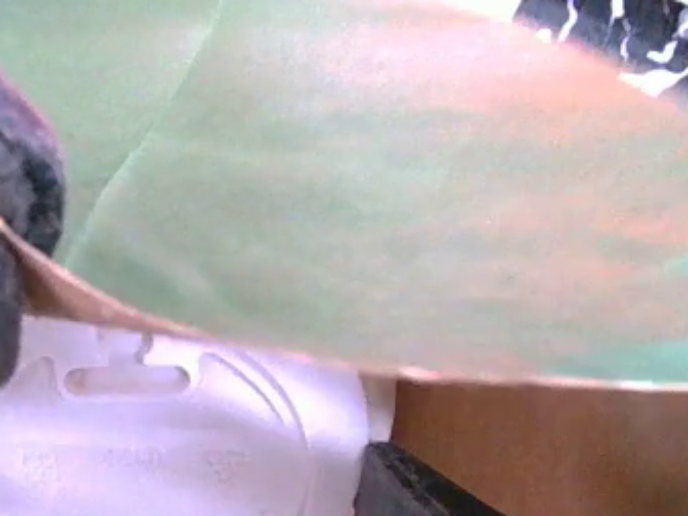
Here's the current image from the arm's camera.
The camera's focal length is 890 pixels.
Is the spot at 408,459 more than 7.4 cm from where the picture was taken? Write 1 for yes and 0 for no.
1
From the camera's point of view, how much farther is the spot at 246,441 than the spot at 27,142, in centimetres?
8.9 cm
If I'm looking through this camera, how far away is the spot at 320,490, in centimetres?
14.2 cm
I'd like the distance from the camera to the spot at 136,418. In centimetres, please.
13.2 cm
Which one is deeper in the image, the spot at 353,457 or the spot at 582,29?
the spot at 582,29
